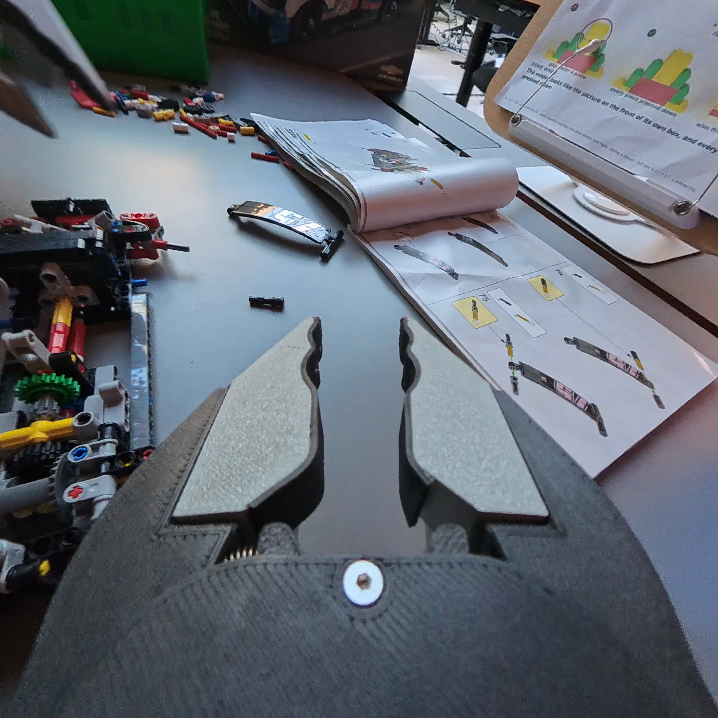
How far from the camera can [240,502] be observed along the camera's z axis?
6.5 centimetres

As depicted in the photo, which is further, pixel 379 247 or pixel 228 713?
pixel 379 247

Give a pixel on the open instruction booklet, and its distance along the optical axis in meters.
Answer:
[416, 178], 0.311 meters

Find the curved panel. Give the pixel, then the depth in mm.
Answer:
(286, 226), 280 mm

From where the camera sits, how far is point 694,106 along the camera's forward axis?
29.1cm

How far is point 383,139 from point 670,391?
44.0cm

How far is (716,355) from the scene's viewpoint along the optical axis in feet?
0.946

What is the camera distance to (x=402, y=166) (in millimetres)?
337

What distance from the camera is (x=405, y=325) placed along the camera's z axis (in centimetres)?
12.7

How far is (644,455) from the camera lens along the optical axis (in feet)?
0.696

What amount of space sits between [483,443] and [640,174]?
38.3 centimetres

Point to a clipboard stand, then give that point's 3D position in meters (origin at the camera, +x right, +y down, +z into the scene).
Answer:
(632, 83), at (0.264, -0.268, 0.317)

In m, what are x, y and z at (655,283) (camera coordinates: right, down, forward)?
(0.311, -0.080, 0.348)

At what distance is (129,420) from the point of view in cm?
16.3

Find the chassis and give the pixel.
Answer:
(49, 342)

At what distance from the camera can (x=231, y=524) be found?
63 millimetres

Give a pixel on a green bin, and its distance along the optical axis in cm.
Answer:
(122, 18), 41.5 cm

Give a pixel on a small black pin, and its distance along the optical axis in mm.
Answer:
(266, 301), 238 mm

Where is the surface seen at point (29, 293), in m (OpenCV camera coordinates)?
(-0.180, -0.036, 0.183)

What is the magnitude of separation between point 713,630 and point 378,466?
17.2cm

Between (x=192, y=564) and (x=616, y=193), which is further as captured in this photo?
(x=616, y=193)

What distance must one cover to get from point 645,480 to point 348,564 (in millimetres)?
232

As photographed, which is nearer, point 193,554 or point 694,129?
point 193,554
